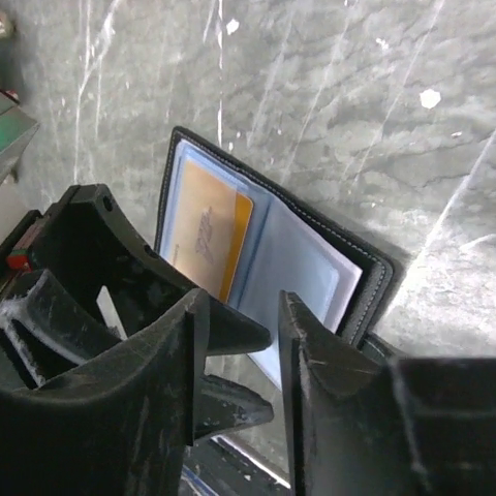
Q1. How far does the camera sit from the card holder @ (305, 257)?
A1. 227 millimeters.

Q2. Relative to my gripper, is the card holder on the left or the right?
A2. Right.

